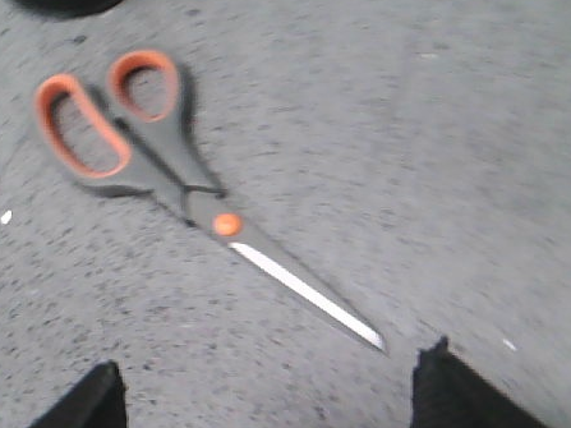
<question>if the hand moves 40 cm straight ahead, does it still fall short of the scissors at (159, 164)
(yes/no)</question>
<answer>No.</answer>
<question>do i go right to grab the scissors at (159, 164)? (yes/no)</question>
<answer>No.</answer>
